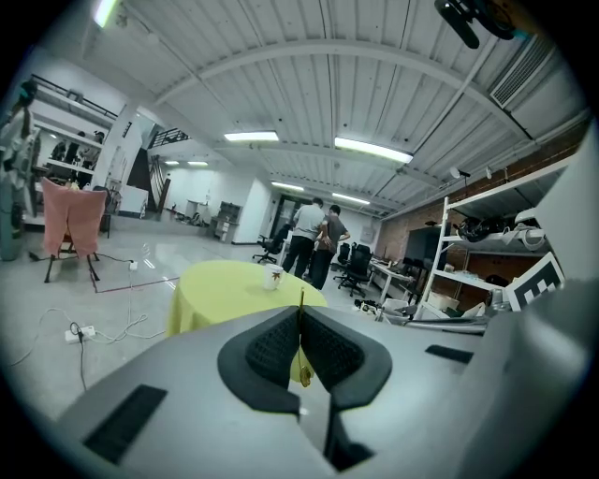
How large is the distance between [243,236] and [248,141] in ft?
10.808

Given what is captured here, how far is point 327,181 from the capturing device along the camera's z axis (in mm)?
5128

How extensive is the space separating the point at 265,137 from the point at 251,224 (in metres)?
3.599

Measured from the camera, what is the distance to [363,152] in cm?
280.7

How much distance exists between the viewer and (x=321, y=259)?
264.4 cm

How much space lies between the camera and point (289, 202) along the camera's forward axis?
234.99 inches

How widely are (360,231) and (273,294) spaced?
5.603 meters

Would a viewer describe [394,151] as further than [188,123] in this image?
No

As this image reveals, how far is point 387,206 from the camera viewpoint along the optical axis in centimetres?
478.5

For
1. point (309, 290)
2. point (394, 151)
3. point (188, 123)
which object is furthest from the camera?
point (188, 123)

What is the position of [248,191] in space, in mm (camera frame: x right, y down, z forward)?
(-1853, -1714, 4945)

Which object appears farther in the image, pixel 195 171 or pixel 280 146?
pixel 195 171

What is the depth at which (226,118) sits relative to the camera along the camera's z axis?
256.2cm

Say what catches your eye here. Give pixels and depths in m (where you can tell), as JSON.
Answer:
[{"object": "cup", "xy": [273, 276], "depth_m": 0.597}, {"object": "thin gold spoon", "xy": [301, 298]}]

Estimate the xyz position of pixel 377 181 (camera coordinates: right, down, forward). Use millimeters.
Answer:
(2395, -1722, 3821)

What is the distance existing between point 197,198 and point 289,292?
637.3 centimetres

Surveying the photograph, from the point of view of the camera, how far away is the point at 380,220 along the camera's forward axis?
17.706 feet

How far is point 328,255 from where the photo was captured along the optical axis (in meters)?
2.623
